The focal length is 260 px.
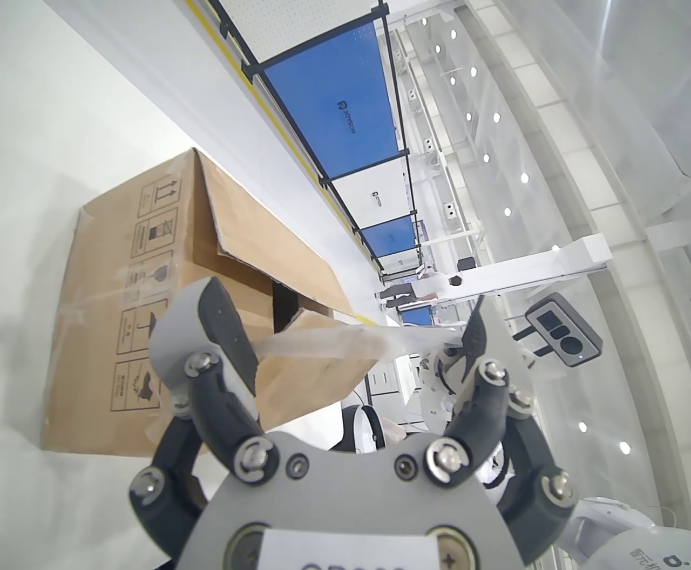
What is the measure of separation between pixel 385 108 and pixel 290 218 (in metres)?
1.46

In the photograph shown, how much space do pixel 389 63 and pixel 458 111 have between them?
16.867 feet

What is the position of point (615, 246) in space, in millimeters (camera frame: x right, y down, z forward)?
(4110, -601, 3769)

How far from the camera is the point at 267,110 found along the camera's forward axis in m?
2.27

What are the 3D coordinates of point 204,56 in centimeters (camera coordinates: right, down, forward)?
(-94.9, -145.6, 153.9)

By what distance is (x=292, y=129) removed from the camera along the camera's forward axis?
268.3 cm

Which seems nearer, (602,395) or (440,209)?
(602,395)

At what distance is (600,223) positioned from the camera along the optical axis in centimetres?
384.4

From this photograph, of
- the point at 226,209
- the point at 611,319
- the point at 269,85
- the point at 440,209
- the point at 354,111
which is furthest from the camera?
the point at 440,209

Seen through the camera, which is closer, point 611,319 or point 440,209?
point 611,319

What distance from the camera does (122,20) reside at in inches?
39.61

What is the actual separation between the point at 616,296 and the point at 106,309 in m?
5.90

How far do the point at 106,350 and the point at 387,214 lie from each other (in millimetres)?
4377

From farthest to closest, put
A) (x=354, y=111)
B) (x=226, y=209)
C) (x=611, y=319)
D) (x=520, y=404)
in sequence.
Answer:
1. (x=611, y=319)
2. (x=354, y=111)
3. (x=226, y=209)
4. (x=520, y=404)

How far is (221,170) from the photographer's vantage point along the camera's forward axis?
0.792 feet

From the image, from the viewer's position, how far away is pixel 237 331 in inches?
4.31

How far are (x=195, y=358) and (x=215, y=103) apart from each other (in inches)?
81.47

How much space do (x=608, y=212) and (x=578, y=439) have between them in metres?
4.34

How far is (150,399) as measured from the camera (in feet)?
0.51

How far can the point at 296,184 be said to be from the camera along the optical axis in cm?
257.3

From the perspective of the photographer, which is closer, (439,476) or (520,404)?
(439,476)

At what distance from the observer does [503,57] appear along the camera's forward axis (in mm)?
4596

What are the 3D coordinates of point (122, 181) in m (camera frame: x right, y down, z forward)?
(-0.287, -0.129, 0.304)
